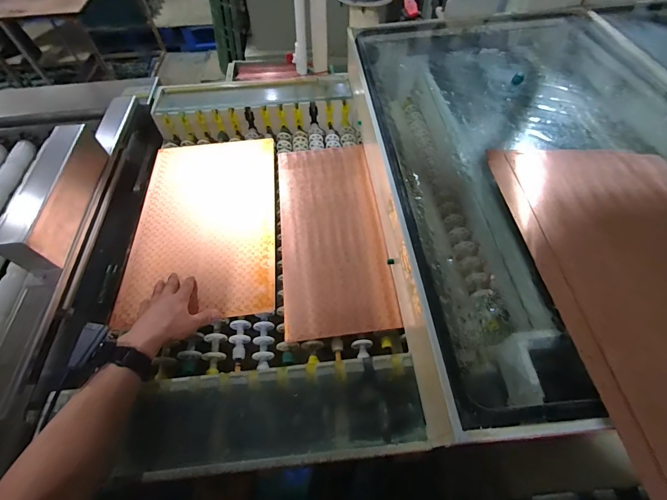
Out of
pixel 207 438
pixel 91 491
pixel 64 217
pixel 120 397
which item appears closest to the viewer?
pixel 91 491

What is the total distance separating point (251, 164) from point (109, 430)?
629 mm

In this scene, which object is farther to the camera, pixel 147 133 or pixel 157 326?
pixel 147 133

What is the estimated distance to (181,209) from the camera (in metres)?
0.77

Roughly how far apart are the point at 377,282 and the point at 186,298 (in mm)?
359

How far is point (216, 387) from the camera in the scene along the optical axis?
50.0 cm

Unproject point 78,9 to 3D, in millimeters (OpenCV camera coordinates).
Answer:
(-1580, -1486, 1997)

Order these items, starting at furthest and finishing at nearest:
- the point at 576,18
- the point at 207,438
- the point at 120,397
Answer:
the point at 576,18 > the point at 207,438 > the point at 120,397

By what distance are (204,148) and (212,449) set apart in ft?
2.37

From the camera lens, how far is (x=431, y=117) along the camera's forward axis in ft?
2.51

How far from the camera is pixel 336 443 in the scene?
19.13 inches

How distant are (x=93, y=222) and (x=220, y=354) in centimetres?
38.9

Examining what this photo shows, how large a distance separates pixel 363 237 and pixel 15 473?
0.60m

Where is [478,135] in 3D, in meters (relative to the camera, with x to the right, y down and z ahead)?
(0.289, -0.229, 0.649)

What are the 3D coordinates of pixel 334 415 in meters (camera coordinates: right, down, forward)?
(0.002, 0.260, 0.514)

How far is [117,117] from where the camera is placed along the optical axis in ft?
2.75

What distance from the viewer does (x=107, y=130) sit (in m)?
0.81

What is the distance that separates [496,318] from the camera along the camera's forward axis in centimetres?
55.4

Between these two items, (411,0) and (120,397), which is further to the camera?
(411,0)

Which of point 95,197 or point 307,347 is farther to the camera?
point 95,197

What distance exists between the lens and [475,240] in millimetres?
653

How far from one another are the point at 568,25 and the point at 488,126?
0.54 meters

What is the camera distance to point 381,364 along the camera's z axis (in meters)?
0.51
